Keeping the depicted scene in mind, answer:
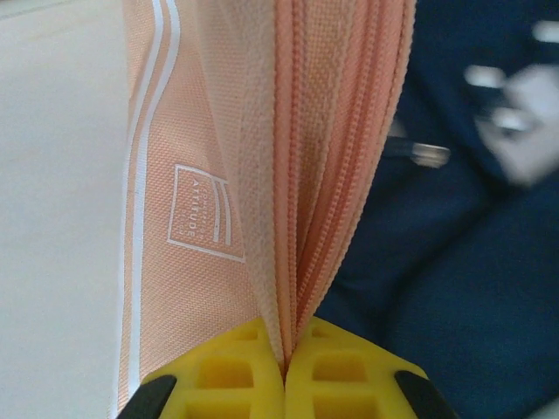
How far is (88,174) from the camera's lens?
0.960 feet

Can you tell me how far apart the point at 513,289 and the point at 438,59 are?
0.517 ft

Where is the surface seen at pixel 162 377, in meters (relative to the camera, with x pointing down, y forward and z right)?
(0.031, 0.063, -0.022)

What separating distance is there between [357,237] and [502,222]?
0.293 ft

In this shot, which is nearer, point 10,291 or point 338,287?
point 338,287

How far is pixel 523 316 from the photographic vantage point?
20.0 cm

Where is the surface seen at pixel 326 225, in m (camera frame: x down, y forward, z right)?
(0.004, 0.073, 0.010)

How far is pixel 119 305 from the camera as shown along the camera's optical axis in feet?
0.891

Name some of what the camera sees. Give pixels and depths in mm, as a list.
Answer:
- peach-pink pencil case (196, 175): 202 mm

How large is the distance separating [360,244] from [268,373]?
157 millimetres

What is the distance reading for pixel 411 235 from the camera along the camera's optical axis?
212 mm

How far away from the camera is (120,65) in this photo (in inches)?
12.30

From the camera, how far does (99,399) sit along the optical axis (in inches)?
10.22

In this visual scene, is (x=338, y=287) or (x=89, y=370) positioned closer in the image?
(x=338, y=287)

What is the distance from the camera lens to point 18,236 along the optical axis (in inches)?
11.08

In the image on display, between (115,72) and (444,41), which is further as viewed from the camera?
(115,72)

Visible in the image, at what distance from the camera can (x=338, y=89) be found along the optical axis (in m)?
0.067

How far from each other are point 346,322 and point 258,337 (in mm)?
145
